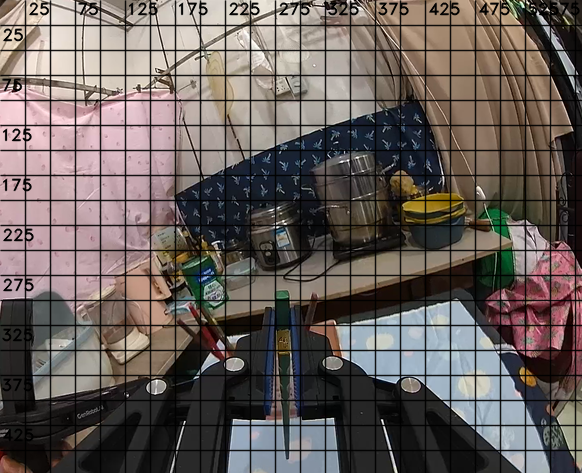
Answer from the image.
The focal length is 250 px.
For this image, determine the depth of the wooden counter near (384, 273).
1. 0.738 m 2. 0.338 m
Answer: 1. 0.738 m
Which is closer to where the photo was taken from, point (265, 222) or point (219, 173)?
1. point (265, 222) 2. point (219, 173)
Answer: 1. point (265, 222)
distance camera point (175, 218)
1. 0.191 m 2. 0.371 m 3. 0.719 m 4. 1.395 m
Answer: 4. 1.395 m
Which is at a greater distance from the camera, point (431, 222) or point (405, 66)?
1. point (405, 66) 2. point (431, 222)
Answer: 1. point (405, 66)
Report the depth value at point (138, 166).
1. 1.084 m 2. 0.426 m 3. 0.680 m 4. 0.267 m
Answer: 1. 1.084 m
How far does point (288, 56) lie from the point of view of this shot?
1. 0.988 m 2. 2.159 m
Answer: 1. 0.988 m
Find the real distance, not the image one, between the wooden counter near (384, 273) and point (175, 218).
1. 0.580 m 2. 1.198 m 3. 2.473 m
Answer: 2. 1.198 m
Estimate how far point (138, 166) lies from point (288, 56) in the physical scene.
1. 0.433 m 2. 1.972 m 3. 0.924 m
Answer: 3. 0.924 m
